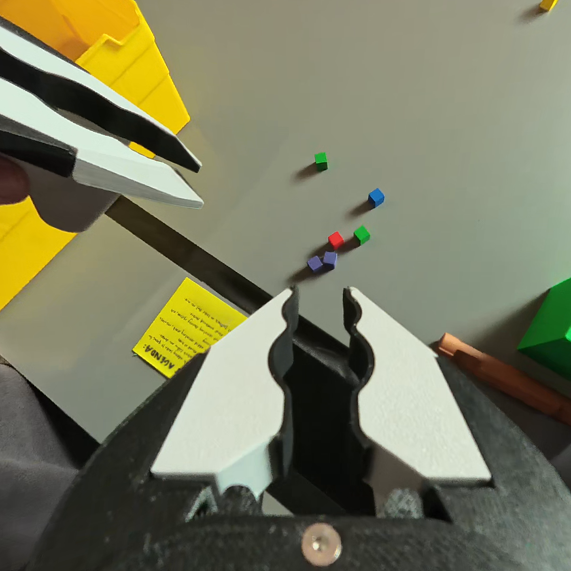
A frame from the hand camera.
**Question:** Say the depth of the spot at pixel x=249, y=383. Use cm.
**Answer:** Approx. 8.3 centimetres

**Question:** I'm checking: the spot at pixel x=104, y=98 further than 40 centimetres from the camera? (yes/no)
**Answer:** No

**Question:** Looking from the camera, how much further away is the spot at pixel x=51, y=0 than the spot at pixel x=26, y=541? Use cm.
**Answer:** Approx. 15.7 centimetres

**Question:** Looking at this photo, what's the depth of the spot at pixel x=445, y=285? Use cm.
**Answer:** Approx. 25.6 centimetres

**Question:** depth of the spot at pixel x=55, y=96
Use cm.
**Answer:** Approx. 18.7 centimetres

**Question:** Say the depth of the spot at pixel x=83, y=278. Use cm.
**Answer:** Approx. 32.7 centimetres

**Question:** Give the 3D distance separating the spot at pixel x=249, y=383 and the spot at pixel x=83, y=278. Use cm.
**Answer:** Approx. 30.0 centimetres

